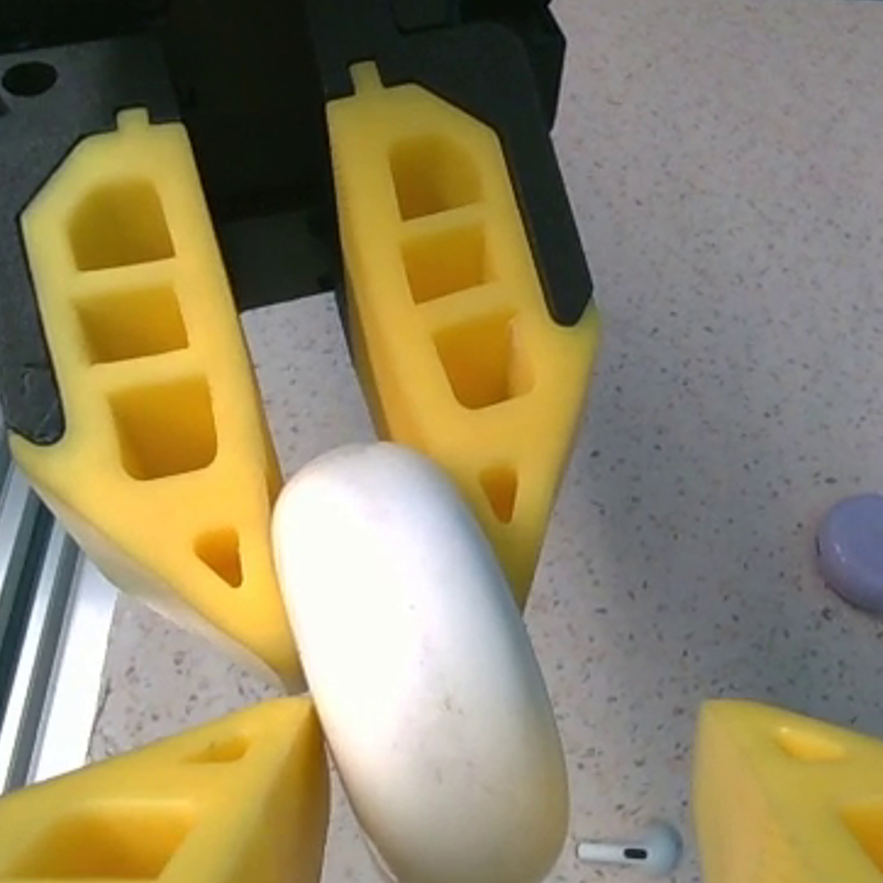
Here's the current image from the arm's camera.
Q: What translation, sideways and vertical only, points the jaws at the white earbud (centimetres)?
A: That's 5.1 centimeters to the right and 21.1 centimeters down.
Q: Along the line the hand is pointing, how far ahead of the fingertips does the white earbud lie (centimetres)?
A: Something like 15.5 centimeters.
